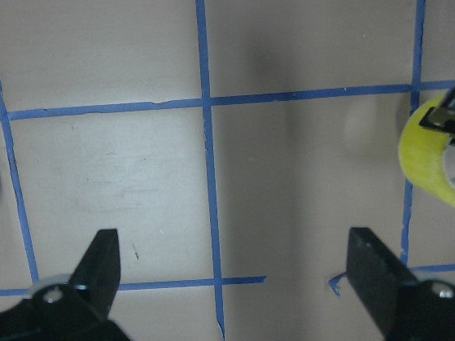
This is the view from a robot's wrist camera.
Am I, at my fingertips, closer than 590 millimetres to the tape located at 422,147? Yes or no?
Yes

